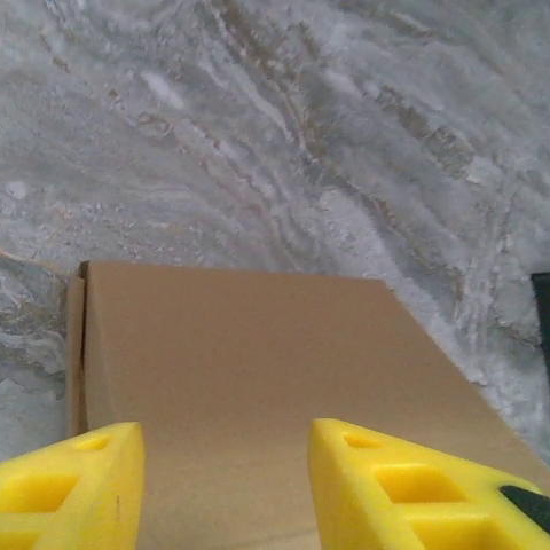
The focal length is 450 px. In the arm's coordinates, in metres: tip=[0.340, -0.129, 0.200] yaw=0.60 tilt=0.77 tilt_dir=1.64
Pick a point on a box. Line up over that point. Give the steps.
Box: at (224, 360)
Where the gripper would land: (126, 411)
Offset right in the picture: about 0.046 m
Offset up in the picture: about 0.019 m
Picture right, in the arm's axes = (cos(yaw), sin(yaw)) = (cos(0.60), sin(0.60)) = (0.825, 0.565)
Picture up, in the arm's axes = (-sin(yaw), cos(yaw)) = (-0.565, 0.825)
Move = offset right * picture right + offset up * picture up = 0.046 * (0.825, 0.565) + 0.019 * (-0.565, 0.825) = (0.027, 0.042) m
New position = tip + move = (0.340, -0.129) + (0.027, 0.042) = (0.367, -0.087) m
Length of the move = sqrt(0.027^2 + 0.042^2) = 0.050 m
Lined up to begin with (within 0.02 m)? 0.050 >= 0.02, so no
